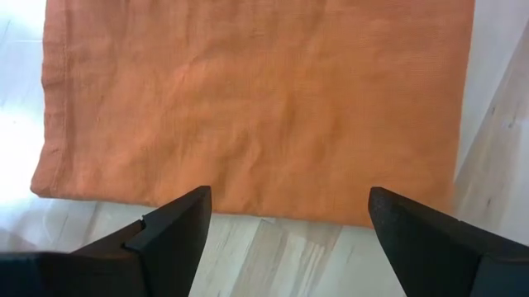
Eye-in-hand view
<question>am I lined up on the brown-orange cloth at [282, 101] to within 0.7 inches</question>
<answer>no</answer>
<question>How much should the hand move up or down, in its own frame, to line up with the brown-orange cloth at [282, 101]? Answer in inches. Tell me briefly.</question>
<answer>Move 1.2 inches up.</answer>
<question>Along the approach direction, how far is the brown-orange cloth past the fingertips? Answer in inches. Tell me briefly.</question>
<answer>Close to 1.9 inches.</answer>
